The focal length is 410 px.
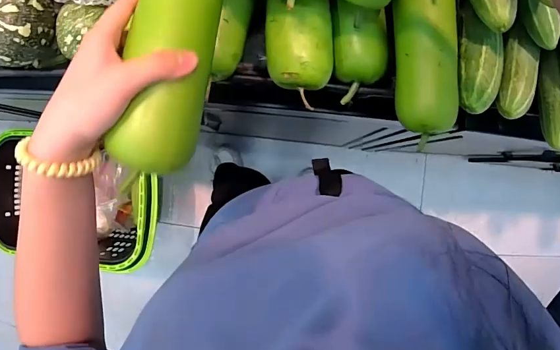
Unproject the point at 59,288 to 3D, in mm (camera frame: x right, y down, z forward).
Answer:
(-165, 92, 272)

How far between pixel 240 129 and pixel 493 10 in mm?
1087

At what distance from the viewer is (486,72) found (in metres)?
0.37

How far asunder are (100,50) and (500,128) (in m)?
0.52

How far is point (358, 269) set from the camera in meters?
0.23

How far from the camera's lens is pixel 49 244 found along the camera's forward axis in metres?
0.26

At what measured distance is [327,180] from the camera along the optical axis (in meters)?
0.45

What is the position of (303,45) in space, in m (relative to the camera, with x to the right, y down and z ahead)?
(0.025, -0.117, 0.360)

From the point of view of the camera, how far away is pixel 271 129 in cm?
135.4

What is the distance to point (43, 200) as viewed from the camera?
0.793 ft

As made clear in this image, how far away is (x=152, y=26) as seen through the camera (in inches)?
10.11

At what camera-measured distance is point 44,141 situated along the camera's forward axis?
9.21 inches

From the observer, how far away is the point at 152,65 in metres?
0.24

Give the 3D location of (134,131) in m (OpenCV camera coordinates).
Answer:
(-0.094, -0.028, 0.251)
